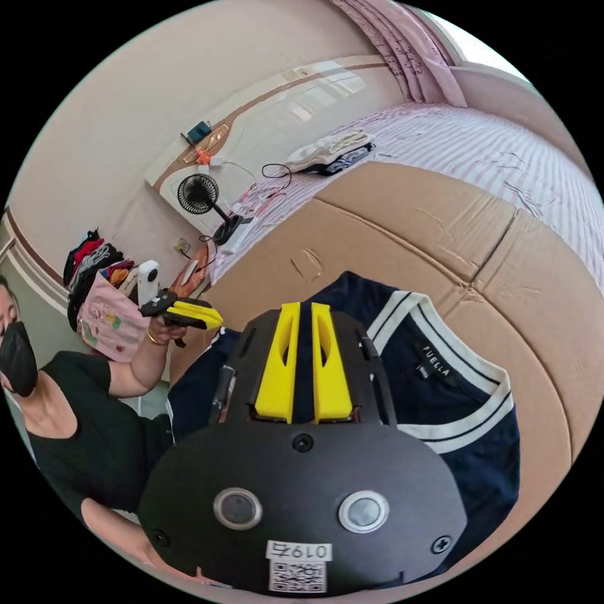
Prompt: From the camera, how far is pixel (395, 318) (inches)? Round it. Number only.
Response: 13

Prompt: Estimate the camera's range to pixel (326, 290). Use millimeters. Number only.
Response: 447

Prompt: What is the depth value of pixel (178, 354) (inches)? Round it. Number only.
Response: 31

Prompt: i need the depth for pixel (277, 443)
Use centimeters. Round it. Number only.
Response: 4

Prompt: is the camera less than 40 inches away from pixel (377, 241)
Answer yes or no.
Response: Yes.

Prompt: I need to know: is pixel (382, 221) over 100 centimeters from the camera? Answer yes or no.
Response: No.

